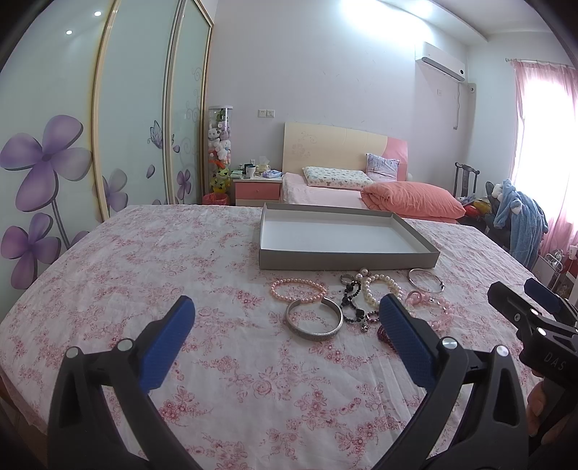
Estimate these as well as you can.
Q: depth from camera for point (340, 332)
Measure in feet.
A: 0.8 ft
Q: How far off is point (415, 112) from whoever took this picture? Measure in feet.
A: 6.9 ft
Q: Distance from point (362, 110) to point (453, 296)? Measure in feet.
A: 8.0 ft
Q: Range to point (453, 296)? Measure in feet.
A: 0.9 ft
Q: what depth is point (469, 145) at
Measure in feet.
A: 7.5 ft
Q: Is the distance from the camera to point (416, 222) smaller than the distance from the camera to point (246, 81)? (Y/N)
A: Y
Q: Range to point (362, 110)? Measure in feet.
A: 6.9 ft
